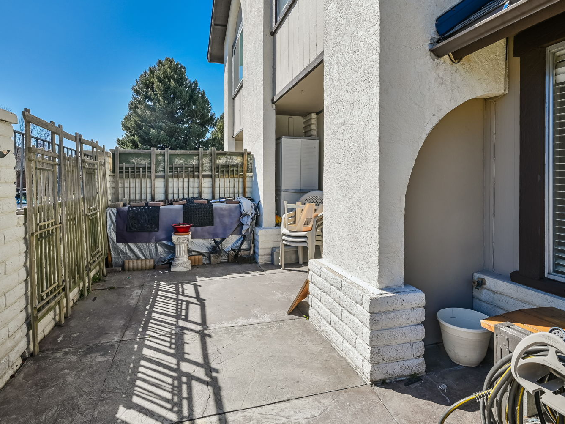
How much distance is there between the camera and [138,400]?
2.47 meters

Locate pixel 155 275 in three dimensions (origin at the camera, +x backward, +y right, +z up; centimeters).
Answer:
(-577, -213, -104)

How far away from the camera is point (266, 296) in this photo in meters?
4.60

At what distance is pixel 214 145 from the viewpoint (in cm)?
2211

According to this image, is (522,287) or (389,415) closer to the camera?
(389,415)

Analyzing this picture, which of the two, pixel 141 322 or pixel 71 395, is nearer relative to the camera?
pixel 71 395

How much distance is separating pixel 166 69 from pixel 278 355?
65.3 ft

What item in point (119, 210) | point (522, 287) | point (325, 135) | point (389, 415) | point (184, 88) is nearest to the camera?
point (389, 415)

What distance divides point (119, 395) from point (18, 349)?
3.63ft

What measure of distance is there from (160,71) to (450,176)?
19.9m

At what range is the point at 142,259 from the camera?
20.6 feet

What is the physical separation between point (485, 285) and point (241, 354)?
7.51ft

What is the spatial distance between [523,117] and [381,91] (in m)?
1.27

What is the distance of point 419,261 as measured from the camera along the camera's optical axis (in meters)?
3.09

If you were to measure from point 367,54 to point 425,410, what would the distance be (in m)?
2.59

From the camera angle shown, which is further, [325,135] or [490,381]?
[325,135]

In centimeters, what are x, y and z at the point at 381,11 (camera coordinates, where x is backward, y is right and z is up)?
(-241, 75, 152)

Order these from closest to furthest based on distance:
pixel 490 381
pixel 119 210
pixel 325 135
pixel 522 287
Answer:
pixel 490 381 < pixel 522 287 < pixel 325 135 < pixel 119 210

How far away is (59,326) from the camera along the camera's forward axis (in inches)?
149

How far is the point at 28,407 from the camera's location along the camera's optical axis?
2.42 metres

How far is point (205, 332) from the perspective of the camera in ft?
11.7

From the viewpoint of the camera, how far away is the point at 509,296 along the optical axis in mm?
2842

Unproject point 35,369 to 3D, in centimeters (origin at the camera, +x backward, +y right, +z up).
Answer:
(-292, -204, -129)
